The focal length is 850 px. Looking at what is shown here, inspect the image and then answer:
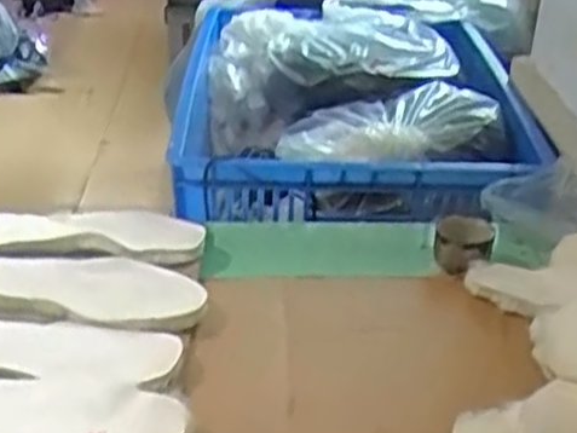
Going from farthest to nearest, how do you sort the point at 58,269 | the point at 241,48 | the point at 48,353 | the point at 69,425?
the point at 241,48
the point at 58,269
the point at 48,353
the point at 69,425

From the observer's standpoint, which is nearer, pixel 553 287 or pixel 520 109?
pixel 553 287

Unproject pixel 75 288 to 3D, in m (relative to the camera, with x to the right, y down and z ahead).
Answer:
(-0.204, 0.069, 0.827)

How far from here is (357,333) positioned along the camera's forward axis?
0.821m

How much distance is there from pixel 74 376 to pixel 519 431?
36.7 cm

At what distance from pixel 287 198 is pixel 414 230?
157mm

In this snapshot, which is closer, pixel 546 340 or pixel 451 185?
pixel 546 340

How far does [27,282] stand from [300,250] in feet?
1.046

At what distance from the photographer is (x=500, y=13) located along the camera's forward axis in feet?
5.210

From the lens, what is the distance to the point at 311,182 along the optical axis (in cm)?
102.1

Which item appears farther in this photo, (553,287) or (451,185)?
(451,185)

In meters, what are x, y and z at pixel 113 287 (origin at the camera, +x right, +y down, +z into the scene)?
(-0.169, 0.068, 0.827)

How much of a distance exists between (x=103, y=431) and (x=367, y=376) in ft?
0.802

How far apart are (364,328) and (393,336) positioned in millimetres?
30

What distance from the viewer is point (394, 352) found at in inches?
31.16

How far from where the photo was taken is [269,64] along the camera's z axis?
1.345 m

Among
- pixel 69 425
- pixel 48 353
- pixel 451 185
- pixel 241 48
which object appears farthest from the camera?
pixel 241 48

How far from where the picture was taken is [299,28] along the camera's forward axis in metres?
1.429

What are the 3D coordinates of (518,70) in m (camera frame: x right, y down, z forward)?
(0.362, -0.230, 1.343)

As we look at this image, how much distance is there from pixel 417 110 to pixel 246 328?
0.512m

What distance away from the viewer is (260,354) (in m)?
0.798

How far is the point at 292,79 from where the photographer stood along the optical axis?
131.7 cm

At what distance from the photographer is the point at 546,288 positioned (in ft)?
2.705
